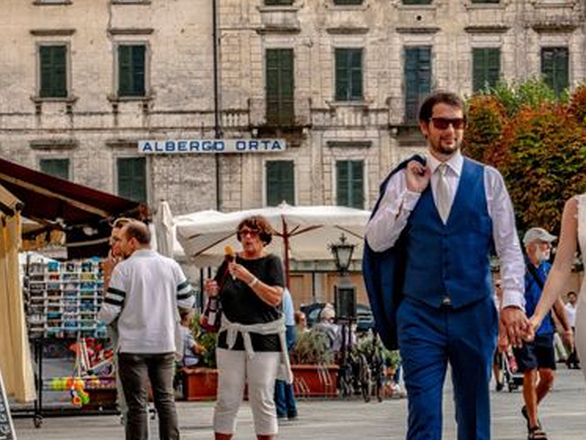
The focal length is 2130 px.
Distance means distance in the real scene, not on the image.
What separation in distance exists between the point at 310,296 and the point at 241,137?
4.84m

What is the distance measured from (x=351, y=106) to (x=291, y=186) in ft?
9.25

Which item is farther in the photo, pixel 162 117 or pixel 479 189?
pixel 162 117

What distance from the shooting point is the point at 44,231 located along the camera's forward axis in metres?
21.7

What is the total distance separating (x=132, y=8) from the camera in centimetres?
5912

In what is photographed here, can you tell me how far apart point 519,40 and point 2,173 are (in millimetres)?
42574

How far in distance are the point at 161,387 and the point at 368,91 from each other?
46367 mm

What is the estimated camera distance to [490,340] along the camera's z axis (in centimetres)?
893

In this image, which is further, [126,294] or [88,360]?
[88,360]

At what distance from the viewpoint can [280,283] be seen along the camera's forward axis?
545 inches

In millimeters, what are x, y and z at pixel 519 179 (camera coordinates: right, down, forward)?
(6077, -1077, 57469)

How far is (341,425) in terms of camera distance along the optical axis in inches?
814

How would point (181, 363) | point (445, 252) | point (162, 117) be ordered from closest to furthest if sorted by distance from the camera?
point (445, 252)
point (181, 363)
point (162, 117)

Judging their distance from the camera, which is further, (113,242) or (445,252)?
(113,242)

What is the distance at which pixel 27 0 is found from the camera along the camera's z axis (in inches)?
2320

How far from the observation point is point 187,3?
59.4 metres

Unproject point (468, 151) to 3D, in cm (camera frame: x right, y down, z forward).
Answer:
(489, -190, 5937)

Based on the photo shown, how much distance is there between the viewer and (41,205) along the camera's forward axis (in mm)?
20752

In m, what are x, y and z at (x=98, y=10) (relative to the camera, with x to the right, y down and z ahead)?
(-5.41, -5.82, 59.10)

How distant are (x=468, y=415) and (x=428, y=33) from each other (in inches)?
2048

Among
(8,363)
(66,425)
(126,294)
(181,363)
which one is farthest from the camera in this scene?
(181,363)

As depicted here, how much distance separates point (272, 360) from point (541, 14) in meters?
48.1

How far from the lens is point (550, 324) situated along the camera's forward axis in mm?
17232
